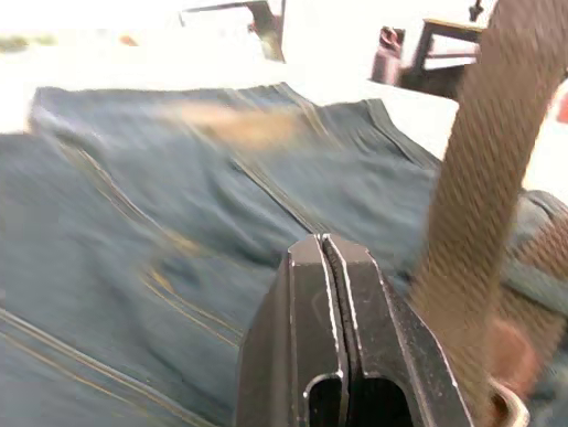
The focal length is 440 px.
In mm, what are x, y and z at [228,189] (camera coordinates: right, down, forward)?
(-35, -15, 276)

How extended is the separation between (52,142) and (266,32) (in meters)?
0.830

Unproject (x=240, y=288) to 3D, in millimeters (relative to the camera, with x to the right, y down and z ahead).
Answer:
(-19, 34, 194)

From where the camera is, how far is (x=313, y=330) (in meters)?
0.064

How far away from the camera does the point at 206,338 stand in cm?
17.0

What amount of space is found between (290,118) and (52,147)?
0.200 metres

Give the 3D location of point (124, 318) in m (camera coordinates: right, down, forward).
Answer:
(-0.065, 0.042, 0.175)

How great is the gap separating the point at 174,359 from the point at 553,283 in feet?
0.513

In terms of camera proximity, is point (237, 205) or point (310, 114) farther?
point (310, 114)

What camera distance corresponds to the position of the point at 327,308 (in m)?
0.068

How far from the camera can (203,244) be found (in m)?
0.219

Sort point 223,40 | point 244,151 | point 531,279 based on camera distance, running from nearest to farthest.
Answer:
point 531,279, point 244,151, point 223,40

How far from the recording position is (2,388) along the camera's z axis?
5.67 inches

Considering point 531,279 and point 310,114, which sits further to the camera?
point 310,114

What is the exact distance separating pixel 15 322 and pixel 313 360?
0.156 meters

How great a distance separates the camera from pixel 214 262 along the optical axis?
0.208 m

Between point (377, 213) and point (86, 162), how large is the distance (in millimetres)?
187

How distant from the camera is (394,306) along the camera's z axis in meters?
0.070

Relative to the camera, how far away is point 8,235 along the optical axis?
0.211m

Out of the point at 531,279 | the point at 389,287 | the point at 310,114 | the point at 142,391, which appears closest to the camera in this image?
the point at 389,287

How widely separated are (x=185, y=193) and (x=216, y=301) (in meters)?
0.096

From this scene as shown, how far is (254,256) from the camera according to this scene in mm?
215

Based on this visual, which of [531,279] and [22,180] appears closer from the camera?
[531,279]
